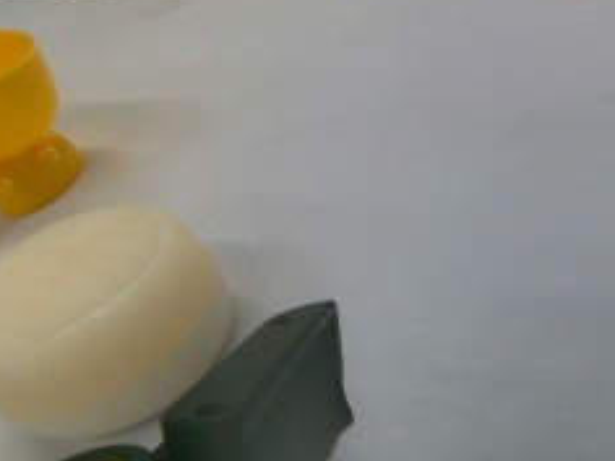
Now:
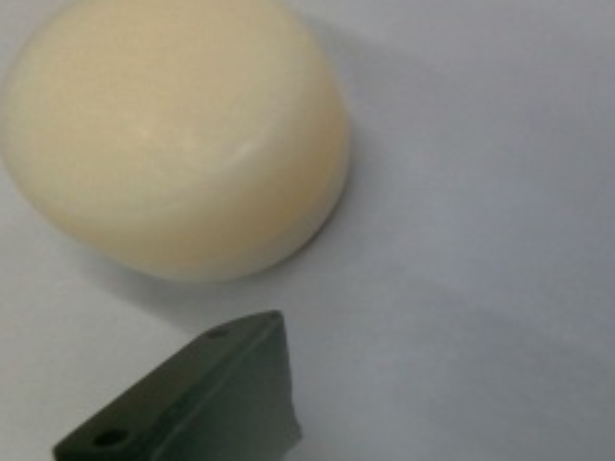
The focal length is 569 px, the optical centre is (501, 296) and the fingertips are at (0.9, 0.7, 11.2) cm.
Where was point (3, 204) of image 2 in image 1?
out of view
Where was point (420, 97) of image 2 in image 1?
[291, 267]
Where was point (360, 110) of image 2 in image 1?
[243, 287]
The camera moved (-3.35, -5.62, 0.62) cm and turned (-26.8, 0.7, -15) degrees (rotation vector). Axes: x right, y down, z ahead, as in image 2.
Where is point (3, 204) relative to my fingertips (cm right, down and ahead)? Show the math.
In image 1: out of view, so can't triangulate
Depth ≈ 14.6 cm
Right of the camera = (x − centre x) × depth ÷ focal length = (3 − 501) × 14.6 ÷ 569 = -12.8 cm
Down from the camera = (y − centre y) × depth ÷ focal length = (204 − 296) × 14.6 ÷ 569 = -2.4 cm
From the fingertips = (right, down, depth) − fingertips = (-12.8, -2.4, 14.6) − (0.9, 0.7, 11.2) = (-13.7, -3.1, 3.4) cm
Is that point where the fingertips would close? no
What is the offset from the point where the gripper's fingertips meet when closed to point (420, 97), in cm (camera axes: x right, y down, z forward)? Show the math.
In image 1: (291, 267)
Lens distortion: small
Corrected for the turn = (291, 267) rotated by (26.8, -0.7, 15) degrees = (302, -96)
Shift in y = -96 − 97 = -193 px
Pixels from centre = -96 − 296 = -392 px
Depth = (focal length × move down − pixels from centre × move ahead) ÷ shift = (569 × (-5.62) − (-392) × 0.62) ÷ (-193) = (-3197.78 − (-243.04)) ÷ (-193) = -2954.74 ÷ (-193) = 15.3 cm
Right of the camera = (x − centre x) × depth ÷ focal length = (420 − 501) × 15.3 ÷ 569 = -2.2 cm
Down from the camera = (y − centre y) × depth ÷ focal length = (97 − 296) × 15.3 ÷ 569 = -5.4 cm
From the fingertips = (right, down, depth) − fingertips = (-2.2, -5.4, 15.3) − (0.9, 0.7, 11.2) = (-3.1, -6.1, 4.1) cm
Is that point where the fingertips would close? no
